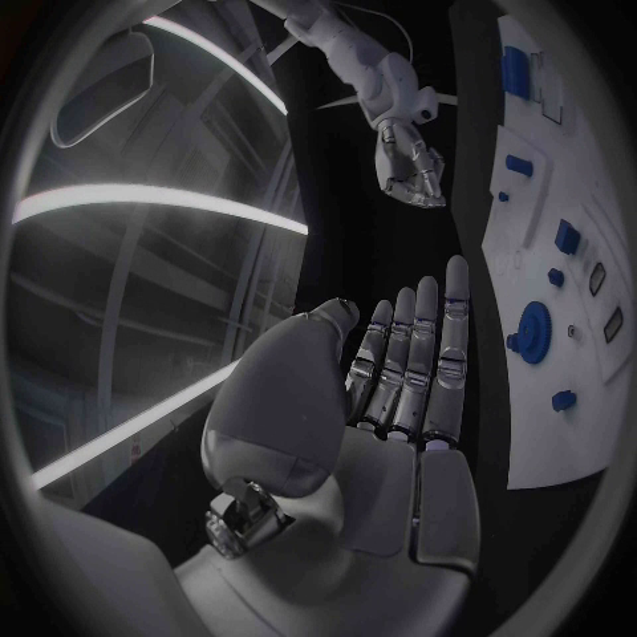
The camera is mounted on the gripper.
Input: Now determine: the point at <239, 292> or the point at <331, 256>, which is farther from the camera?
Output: Farther: the point at <239, 292>
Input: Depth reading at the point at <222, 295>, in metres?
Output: I'd say 2.18m.
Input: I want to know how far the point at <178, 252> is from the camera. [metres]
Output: Its depth is about 1.51m.
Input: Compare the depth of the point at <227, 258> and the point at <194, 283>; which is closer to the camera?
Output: I'd say the point at <194, 283>.
